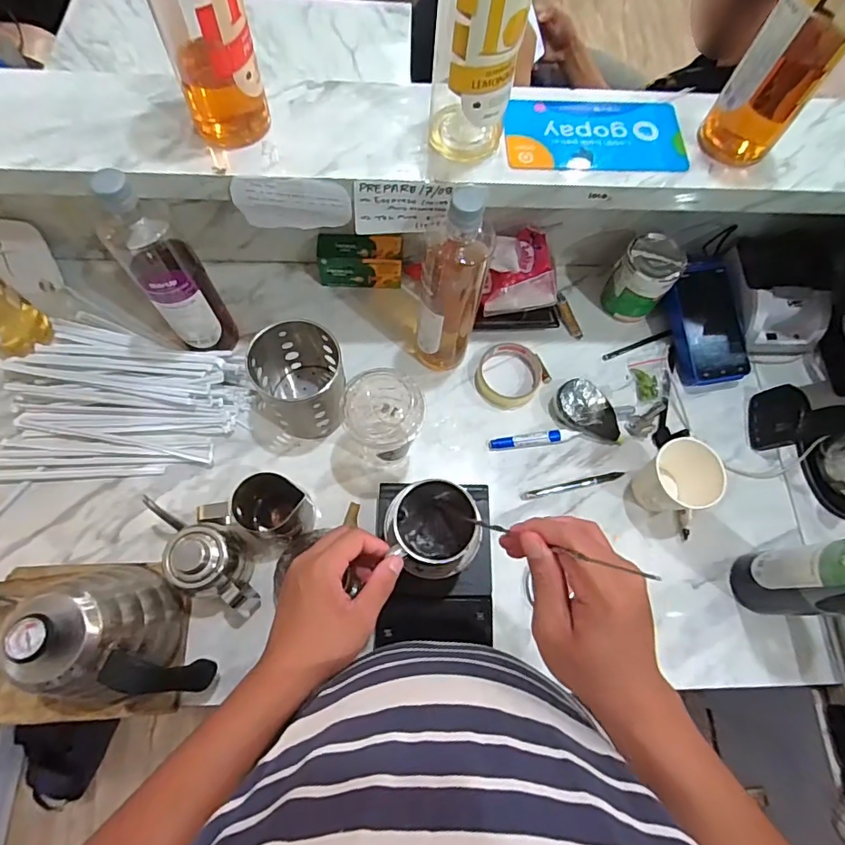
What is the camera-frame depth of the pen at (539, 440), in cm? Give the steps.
Edge pixels: (487, 447), (580, 433)
Physical span parallel to the image plane ≈ 12.1 cm
Apparent span = √((580 − 487)² + (447 − 433)²) = 94 px
Focal length ≈ 510 px
Distance from the camera = focal length × physical span ÷ apparent span = 510 × 12.1 ÷ 94 = 65.6 cm
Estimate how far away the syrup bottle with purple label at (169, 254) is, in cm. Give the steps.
Edge pixels: (92, 175), (231, 349)
Physical span parallel to the image plane ≈ 24.5 cm
Apparent span = √((231 − 92)² + (349 − 175)²) = 223 px
Distance from the camera = focal length × physical span ÷ apparent span = 510 × 24.5 ÷ 223 = 56.0 cm
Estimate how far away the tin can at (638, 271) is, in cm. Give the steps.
Edge pixels: (670, 238), (613, 318)
Physical span parallel to the image plane ≈ 13.6 cm
Apparent span = √((670 − 613)² + (318 − 238)²) = 98 px
Distance from the camera = focal length × physical span ÷ apparent span = 510 × 13.6 ÷ 98 = 70.8 cm
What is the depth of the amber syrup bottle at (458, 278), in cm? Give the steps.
Edge pixels: (471, 185), (433, 370)
Physical span parallel to the image plane ≈ 21.4 cm
Apparent span = √((471 − 433)² + (370 − 185)²) = 189 px
Distance from the camera = focal length × physical span ÷ apparent span = 510 × 21.4 ÷ 189 = 57.7 cm
